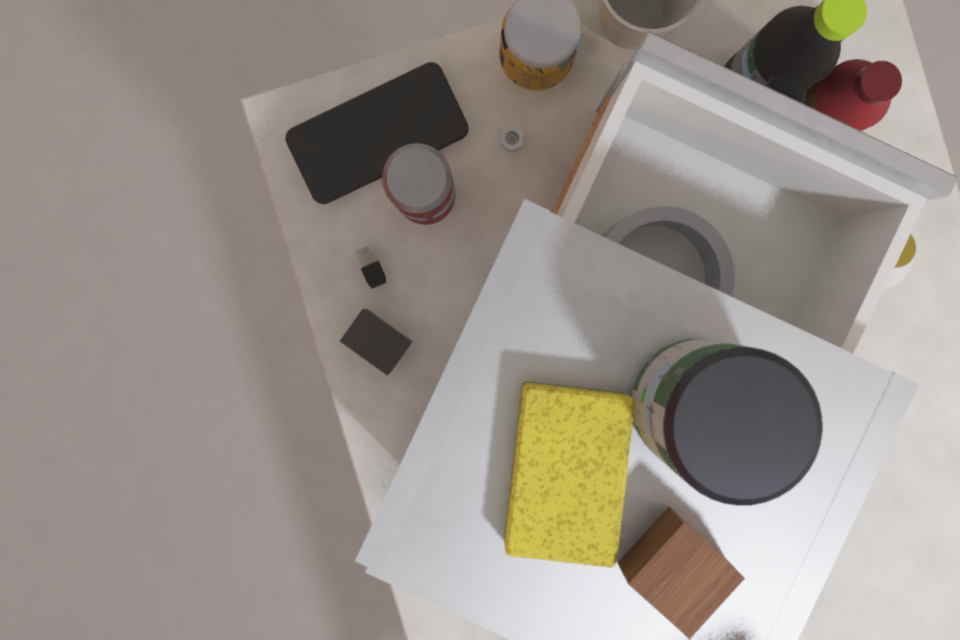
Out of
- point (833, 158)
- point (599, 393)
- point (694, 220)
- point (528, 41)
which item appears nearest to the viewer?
point (599, 393)

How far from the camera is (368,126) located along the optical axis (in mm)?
911

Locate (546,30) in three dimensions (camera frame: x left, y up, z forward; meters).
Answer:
(-0.053, 0.229, 0.823)

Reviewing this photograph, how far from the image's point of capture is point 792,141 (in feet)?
2.06

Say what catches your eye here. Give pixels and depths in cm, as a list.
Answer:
- cube (679, 573): 54.5 cm
- sponge (569, 474): 55.9 cm

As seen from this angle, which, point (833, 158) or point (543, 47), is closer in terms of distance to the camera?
point (833, 158)

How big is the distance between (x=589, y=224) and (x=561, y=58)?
0.16 metres

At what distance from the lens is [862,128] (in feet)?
2.63

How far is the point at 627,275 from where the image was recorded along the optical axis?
585 millimetres

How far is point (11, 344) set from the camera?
1.79m

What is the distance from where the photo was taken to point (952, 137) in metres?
1.79

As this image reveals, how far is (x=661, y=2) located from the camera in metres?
0.91

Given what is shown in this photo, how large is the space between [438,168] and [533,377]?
25.6 cm

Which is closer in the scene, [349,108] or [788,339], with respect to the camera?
[788,339]

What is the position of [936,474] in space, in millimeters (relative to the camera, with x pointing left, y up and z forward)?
(-407, -138, 926)

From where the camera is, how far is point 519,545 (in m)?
0.56

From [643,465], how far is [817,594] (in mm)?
123

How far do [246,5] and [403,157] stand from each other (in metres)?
1.13
